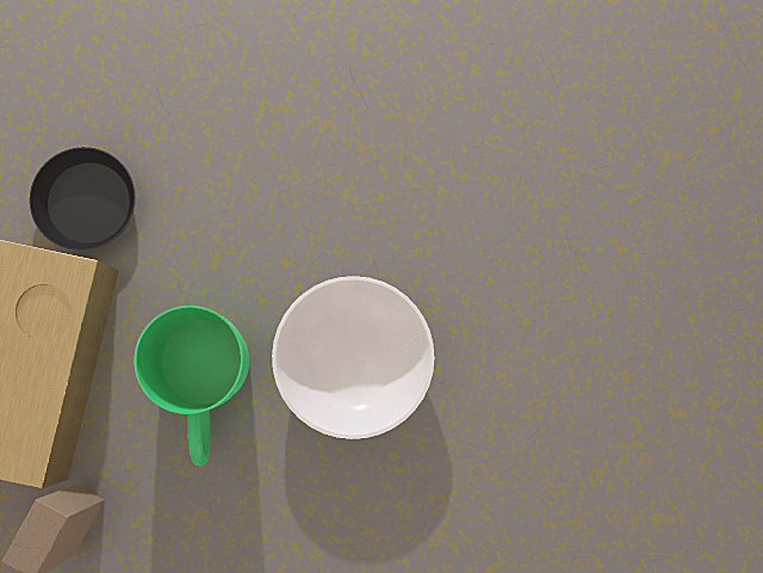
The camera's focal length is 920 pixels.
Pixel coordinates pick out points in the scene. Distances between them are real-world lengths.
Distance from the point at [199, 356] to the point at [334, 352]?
4 inches
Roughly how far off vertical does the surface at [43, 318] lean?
90 deg
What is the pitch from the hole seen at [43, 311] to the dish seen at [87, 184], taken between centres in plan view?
4 inches
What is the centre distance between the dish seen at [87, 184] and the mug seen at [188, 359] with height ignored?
7 inches
